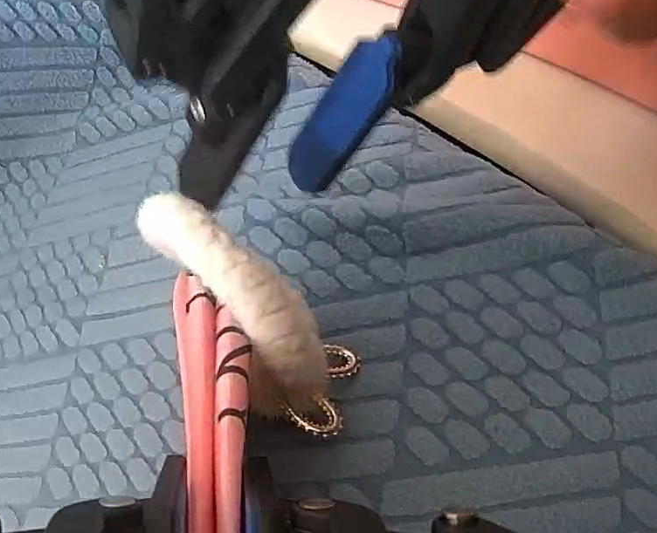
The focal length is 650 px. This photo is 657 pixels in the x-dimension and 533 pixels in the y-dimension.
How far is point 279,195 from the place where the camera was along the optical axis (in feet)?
0.90

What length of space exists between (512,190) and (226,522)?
173 millimetres

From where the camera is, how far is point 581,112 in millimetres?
269

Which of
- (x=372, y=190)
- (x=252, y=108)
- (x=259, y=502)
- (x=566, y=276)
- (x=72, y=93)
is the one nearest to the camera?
(x=259, y=502)

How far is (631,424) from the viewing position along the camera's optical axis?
0.17 m

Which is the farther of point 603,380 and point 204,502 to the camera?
point 603,380

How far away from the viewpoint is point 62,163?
0.34 meters

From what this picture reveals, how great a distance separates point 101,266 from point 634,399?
22.0cm

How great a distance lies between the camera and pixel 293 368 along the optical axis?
0.502 ft

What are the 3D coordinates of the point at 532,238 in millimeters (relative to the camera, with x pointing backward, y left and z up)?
(-228, -71, 11)

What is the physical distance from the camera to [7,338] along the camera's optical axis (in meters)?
0.28

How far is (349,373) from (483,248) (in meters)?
0.07

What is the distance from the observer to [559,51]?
11.01 inches

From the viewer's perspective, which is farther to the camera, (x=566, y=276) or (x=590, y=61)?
(x=590, y=61)

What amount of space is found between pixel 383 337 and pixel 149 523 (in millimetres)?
127

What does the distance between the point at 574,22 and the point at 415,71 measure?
5.04 inches

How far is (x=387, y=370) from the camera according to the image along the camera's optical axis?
210 mm

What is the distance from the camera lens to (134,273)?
0.908 ft

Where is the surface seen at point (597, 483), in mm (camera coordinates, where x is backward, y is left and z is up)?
(-167, -75, -56)

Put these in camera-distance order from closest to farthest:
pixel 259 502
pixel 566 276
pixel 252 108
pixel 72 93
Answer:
pixel 259 502
pixel 252 108
pixel 566 276
pixel 72 93

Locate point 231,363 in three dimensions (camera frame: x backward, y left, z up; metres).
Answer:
(-0.140, 0.020, -0.020)

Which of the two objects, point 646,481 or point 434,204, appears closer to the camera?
point 646,481

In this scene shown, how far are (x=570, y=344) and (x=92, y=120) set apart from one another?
0.28 meters
